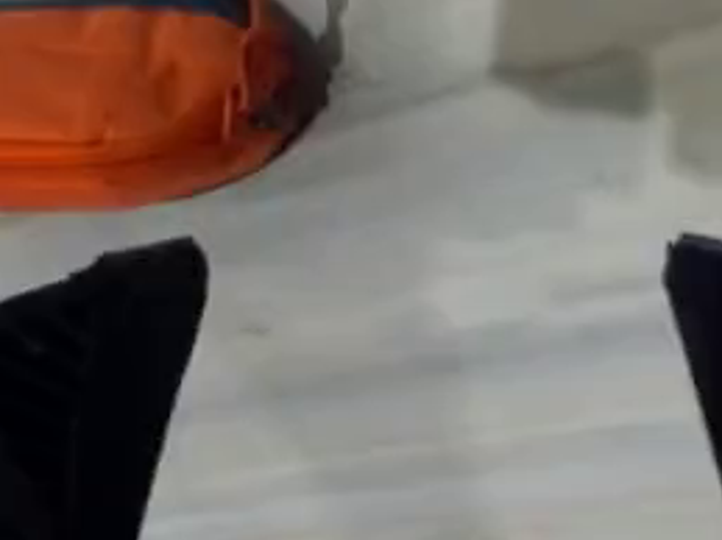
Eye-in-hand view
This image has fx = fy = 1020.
(1) From the camera's point of view, which is nearer: the spot at pixel <715, 37> or the spot at pixel <243, 449>?
Solution: spot at pixel <715, 37>
(2) Which of the spot at pixel <305, 524> or the spot at pixel <508, 263> is the shorter distance from the camera?
Solution: spot at pixel <508, 263>
(3) Estimate the distance from the camera to the spot at pixel <584, 285>. Measure in mm. Leave out the unit.
Solution: 389
